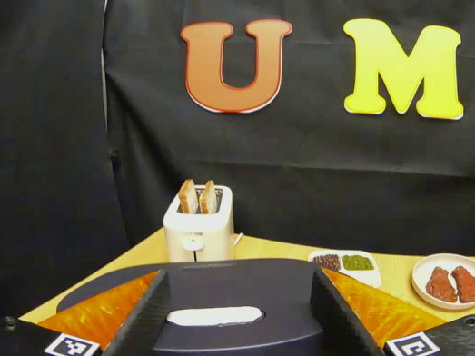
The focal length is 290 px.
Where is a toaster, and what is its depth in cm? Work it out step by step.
Pixel: (199, 225)
Edges: (163, 224), (232, 223)
Apparent span = √((232 − 163)² + (224 − 223)²) = 69 px
Physical span ≈ 11.8 cm
Distance from the camera = focal length × physical span ÷ apparent span = 290 × 11.8 ÷ 69 = 49.6 cm
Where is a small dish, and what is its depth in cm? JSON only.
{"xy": [345, 263], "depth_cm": 54.3}
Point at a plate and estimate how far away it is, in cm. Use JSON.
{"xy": [453, 281], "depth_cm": 41.7}
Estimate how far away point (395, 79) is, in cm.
64.5
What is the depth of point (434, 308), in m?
0.369
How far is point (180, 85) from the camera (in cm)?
78.2
